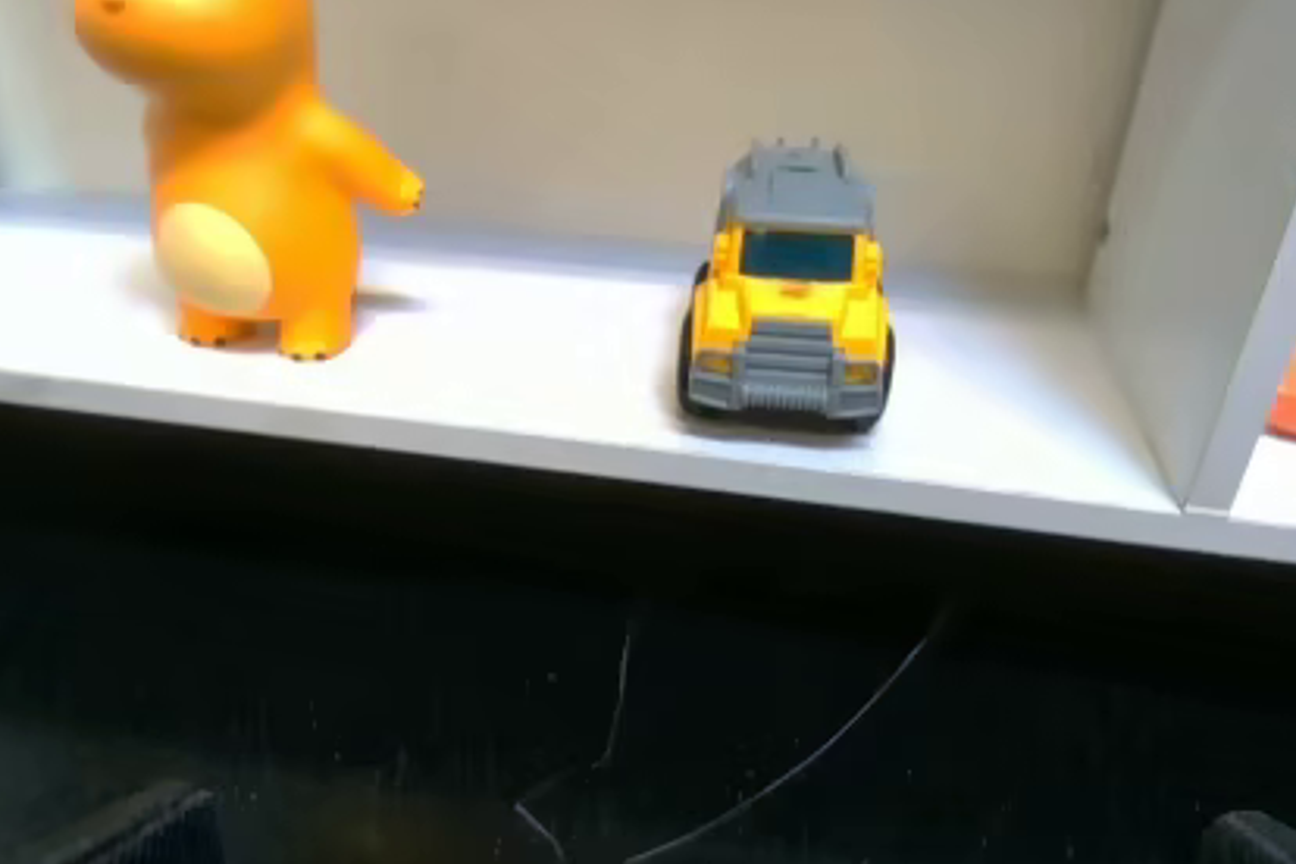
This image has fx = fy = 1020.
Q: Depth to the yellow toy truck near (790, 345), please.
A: 11.2 in, roughly.
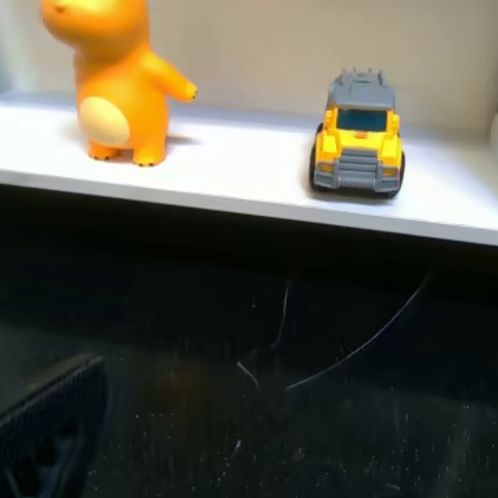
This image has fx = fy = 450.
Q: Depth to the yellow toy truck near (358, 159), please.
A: 11.2 in, roughly.
